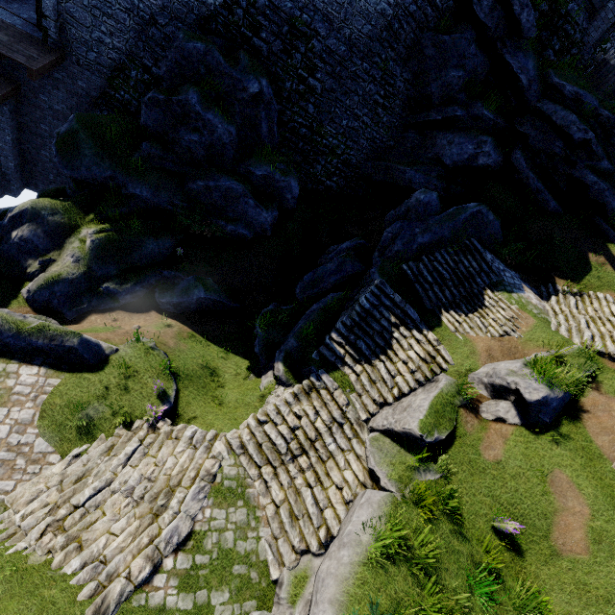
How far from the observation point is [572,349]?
34.0 feet

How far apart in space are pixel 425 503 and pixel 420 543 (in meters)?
0.82

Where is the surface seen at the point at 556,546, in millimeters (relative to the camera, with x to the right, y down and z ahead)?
(6209, 5946, 7656)

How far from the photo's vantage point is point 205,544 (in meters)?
7.19

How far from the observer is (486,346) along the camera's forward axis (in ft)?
36.1

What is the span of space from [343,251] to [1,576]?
596 inches

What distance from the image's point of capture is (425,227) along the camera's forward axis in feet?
46.1

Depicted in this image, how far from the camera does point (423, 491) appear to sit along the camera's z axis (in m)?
7.86

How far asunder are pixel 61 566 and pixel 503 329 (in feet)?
46.9

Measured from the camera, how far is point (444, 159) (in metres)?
15.9

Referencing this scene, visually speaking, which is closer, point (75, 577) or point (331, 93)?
point (75, 577)

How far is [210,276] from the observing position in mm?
15352

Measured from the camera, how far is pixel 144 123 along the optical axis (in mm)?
13914

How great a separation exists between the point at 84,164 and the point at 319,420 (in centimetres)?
1407

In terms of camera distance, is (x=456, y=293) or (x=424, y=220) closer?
(x=456, y=293)

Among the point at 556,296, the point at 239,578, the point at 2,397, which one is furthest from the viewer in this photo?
the point at 556,296

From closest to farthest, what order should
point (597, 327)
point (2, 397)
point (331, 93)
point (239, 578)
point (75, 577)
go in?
point (75, 577) < point (239, 578) < point (2, 397) < point (597, 327) < point (331, 93)

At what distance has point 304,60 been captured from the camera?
1463 cm

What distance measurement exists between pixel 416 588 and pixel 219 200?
1497cm

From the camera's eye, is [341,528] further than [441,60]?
No

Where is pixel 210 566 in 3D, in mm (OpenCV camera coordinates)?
(-2197, 5892, 6996)

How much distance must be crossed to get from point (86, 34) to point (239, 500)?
1973cm

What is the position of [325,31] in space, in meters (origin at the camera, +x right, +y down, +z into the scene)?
(0.81, -12.63, 14.06)
